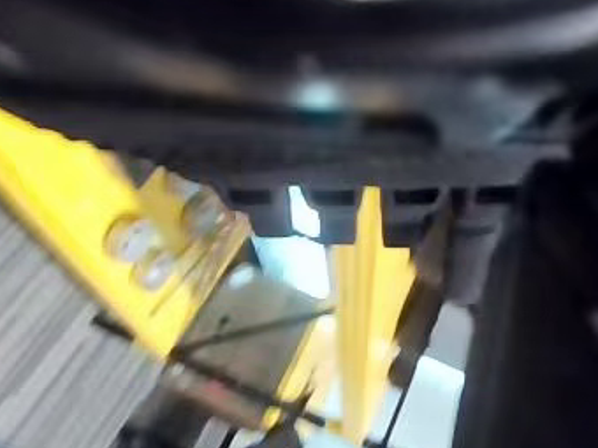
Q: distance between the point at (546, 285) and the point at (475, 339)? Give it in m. About 0.015 m.
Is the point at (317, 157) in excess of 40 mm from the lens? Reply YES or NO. YES
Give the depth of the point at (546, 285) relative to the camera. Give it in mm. About 48 mm.
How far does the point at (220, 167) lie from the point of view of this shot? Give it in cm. It's 7.5 cm away.
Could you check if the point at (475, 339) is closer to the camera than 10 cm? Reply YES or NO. YES
